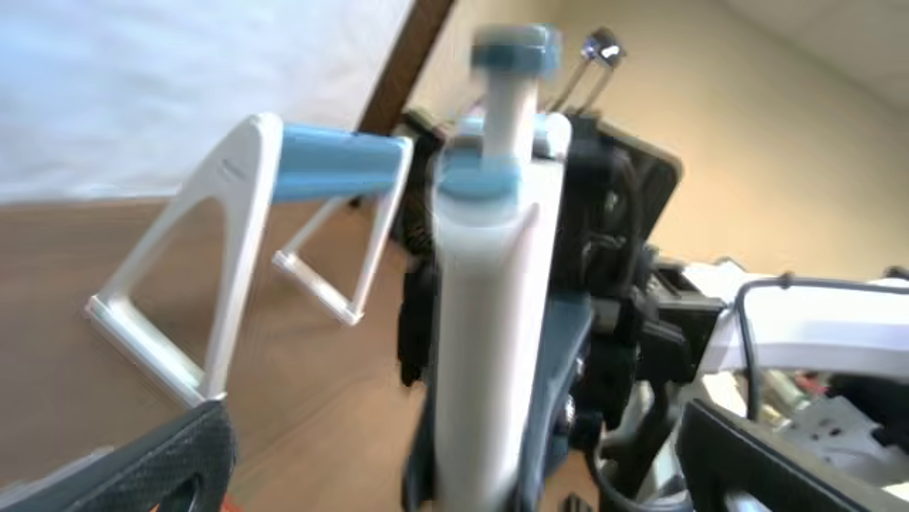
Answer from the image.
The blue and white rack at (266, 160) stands 27.3 cm high.
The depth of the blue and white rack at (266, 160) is 38.1 cm.
